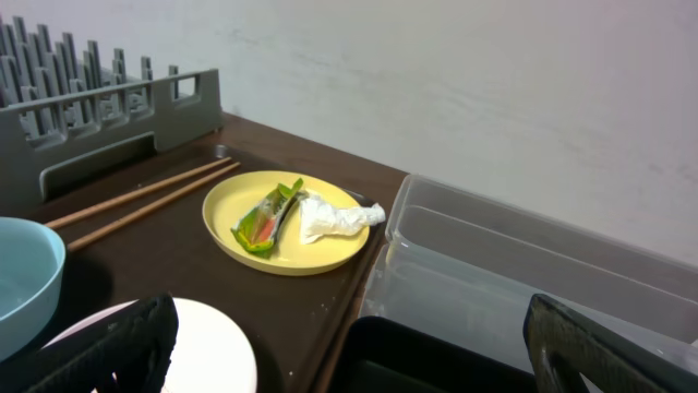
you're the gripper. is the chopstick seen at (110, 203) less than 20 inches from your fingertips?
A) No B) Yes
B
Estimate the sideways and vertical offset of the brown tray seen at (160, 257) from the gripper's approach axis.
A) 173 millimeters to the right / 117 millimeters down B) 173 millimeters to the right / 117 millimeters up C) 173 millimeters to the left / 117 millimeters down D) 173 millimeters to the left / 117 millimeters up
C
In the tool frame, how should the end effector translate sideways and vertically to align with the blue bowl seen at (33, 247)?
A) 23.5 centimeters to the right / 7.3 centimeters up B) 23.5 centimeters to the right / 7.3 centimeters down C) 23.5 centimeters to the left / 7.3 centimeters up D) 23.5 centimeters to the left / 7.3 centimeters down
D
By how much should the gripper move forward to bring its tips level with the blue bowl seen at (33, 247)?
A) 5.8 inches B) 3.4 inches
A
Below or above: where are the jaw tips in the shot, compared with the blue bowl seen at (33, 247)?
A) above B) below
B
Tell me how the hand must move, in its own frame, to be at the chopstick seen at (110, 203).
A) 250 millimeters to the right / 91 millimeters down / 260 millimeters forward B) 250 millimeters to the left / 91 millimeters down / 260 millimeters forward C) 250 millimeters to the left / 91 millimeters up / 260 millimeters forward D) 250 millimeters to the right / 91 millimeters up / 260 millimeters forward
B
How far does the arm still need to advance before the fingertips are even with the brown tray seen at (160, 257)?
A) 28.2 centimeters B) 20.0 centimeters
B
